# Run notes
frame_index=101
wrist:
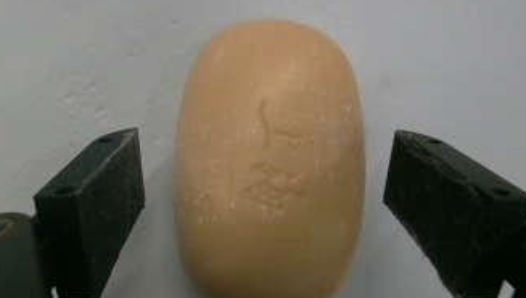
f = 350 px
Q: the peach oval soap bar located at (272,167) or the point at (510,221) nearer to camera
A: The point at (510,221) sits closer.
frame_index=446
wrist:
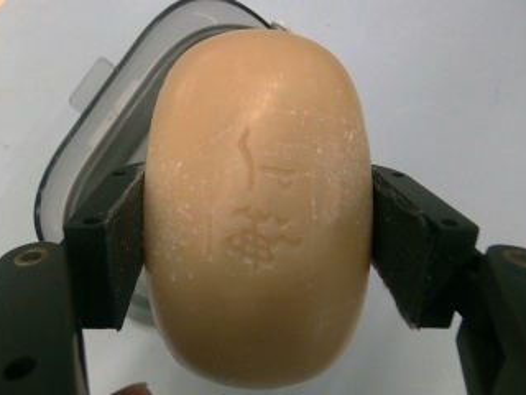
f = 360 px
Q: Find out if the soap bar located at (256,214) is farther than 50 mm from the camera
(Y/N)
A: Y
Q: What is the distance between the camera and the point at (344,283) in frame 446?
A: Approximately 88 mm.
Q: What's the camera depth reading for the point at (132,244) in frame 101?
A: It's roughly 117 mm from the lens.
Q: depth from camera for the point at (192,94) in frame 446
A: 85 mm from the camera.
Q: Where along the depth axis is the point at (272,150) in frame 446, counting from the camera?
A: The depth is 80 mm.
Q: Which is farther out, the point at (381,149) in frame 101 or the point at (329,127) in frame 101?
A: That would be the point at (381,149) in frame 101.
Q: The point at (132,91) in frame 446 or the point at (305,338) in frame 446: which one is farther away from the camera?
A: I'd go with the point at (132,91) in frame 446.
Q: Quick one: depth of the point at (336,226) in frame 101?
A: It's roughly 103 mm from the lens.
